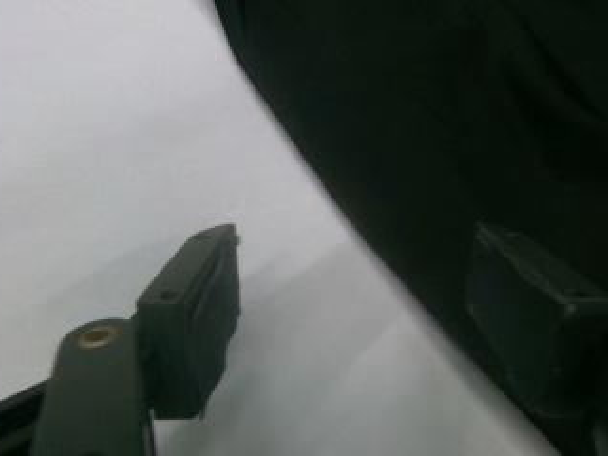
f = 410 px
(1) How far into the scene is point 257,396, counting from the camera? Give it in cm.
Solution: 10.8
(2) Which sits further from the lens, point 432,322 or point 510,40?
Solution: point 510,40
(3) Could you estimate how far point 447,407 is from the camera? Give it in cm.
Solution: 11.4
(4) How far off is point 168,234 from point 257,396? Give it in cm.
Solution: 5.4
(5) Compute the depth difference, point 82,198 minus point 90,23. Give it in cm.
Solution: -3.5
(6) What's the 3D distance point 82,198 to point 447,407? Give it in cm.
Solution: 12.4
